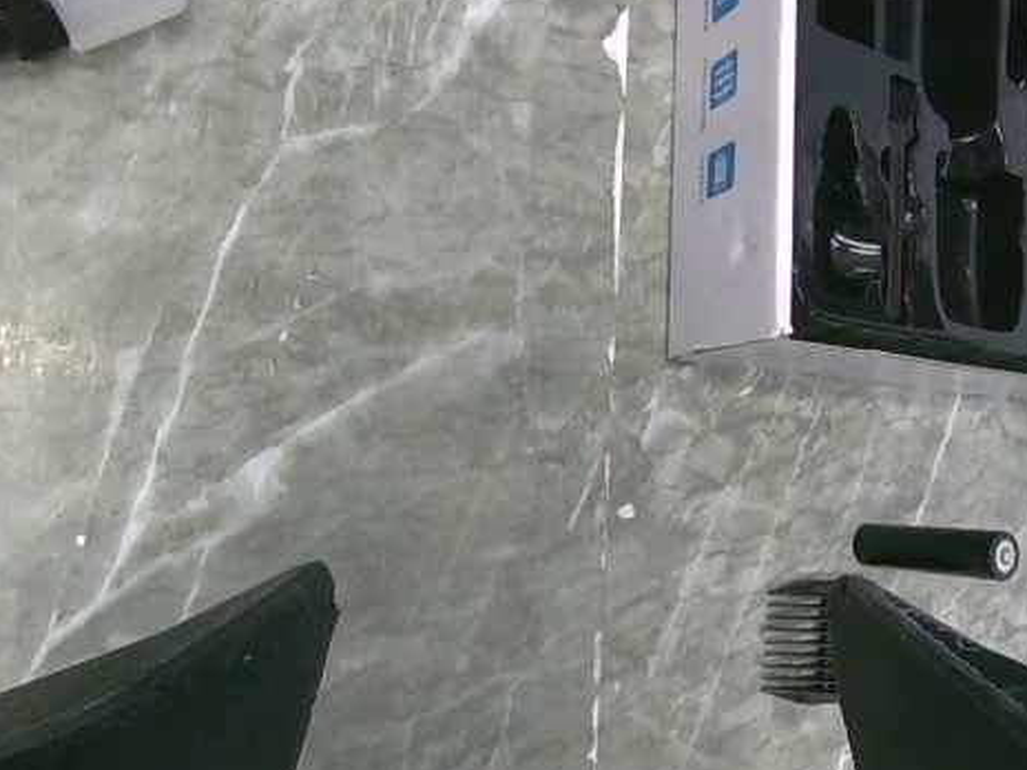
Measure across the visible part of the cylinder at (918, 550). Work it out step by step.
Actual size ≈ 6.7 cm
Edge pixels: (852, 547), (1018, 556)
Apparent size = sqrt((1018 - 852)^2 + (556 - 547)^2) = 166 px
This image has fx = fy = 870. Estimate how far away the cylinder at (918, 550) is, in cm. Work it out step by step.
Distance from the camera = focal length * actual size / apparent size = 870 * 6.7 / 166 = 35.1 cm
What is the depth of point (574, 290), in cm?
29.2
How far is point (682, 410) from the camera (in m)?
0.316
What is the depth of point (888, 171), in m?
0.292
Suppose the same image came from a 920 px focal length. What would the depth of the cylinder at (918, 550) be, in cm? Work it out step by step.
Distance from the camera = focal length * actual size / apparent size = 920 * 6.7 / 166 = 37.1 cm
